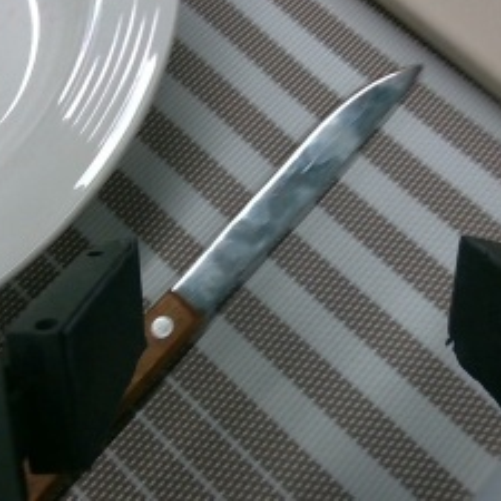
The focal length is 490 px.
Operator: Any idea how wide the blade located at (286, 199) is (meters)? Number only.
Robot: 0.015
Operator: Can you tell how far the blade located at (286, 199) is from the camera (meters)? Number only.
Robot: 0.154
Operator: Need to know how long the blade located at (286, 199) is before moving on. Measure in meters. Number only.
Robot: 0.105
